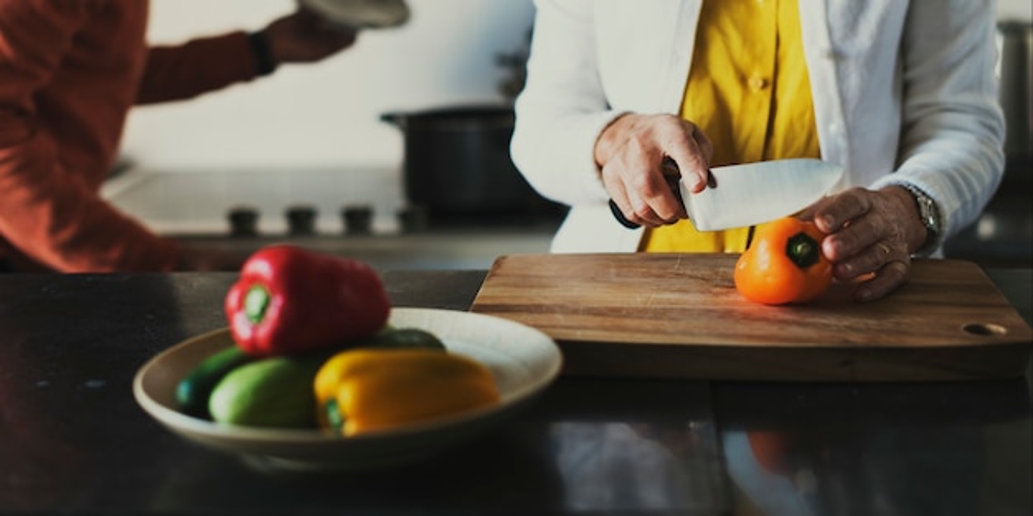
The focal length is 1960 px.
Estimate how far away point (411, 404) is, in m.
1.973
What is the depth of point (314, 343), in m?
2.043
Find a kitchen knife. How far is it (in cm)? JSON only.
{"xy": [753, 193], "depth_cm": 249.0}
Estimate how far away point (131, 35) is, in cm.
347.5
